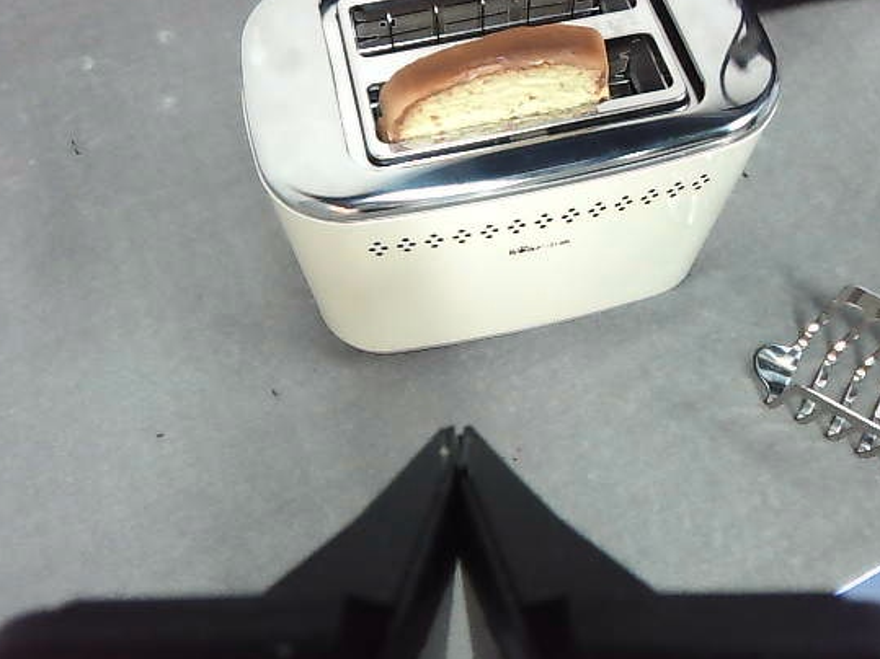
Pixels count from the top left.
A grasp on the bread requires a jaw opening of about 0.039 m.
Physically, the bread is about 0.101 m in length.
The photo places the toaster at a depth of 0.342 m.
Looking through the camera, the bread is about 0.317 m away.
